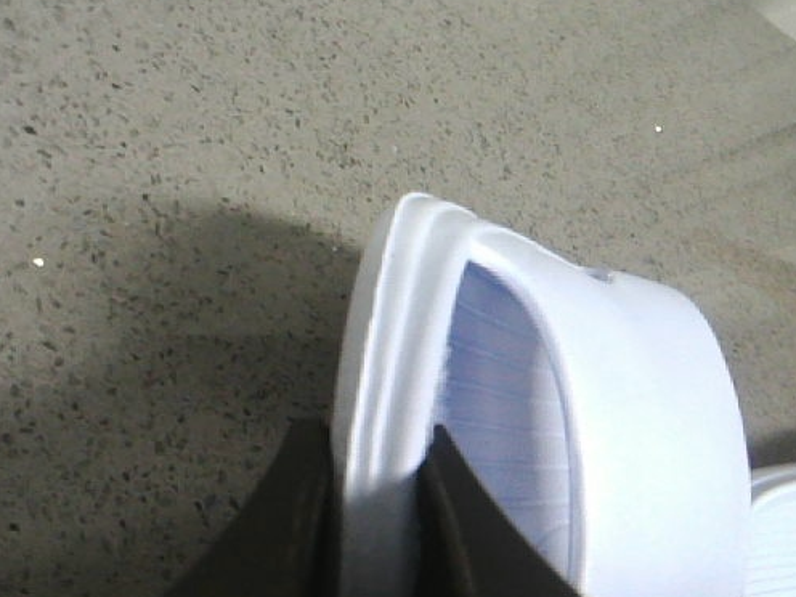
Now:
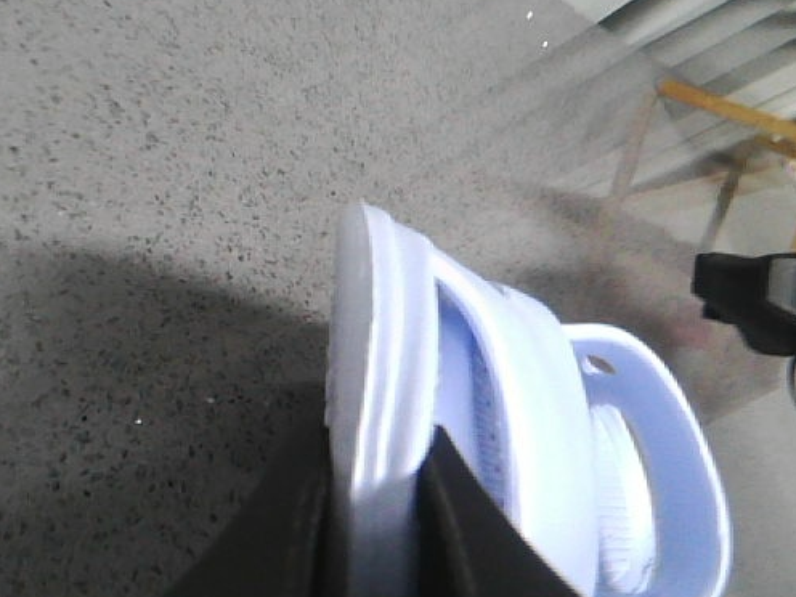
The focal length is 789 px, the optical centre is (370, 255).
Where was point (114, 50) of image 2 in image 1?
[485, 91]
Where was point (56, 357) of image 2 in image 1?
hidden
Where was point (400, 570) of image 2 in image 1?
on the gripper
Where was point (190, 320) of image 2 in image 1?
hidden
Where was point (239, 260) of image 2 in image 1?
hidden
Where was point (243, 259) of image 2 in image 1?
hidden
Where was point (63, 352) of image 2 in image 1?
hidden
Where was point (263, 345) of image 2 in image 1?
hidden
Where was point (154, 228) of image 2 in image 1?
hidden
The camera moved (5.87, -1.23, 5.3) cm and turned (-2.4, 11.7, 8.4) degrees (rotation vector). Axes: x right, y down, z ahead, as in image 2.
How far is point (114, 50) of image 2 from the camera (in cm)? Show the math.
Same point in image 1: (485, 91)
Lens distortion: small
With the camera's turn undone = (485, 91) rotated by (2.4, -11.7, -8.4) degrees = (296, 54)
Parallax in x = 296 - 114 = 182 px
Pixels from centre = 296 - 370 = -74 px
Depth = (focal length * move right - pixels from centre * move ahead) / parallax = (789 * 5.87 - (-74) * 5.3) / 182 = (4631.43 - (-392.2)) / 182 = 5023.63 / 182 = 27.6 cm
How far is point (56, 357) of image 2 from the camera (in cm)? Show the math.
Same point in image 1: hidden, so can't triangulate
Depth by eye ~ 21.8 cm
